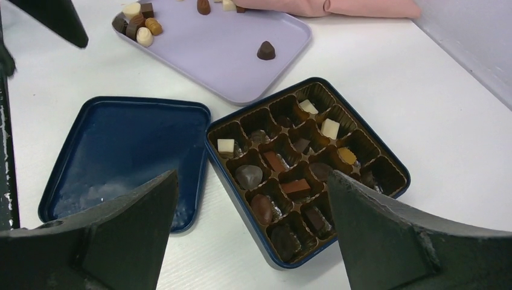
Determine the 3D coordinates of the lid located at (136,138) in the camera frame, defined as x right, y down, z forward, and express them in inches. [-6.5, -0.4, 14.2]
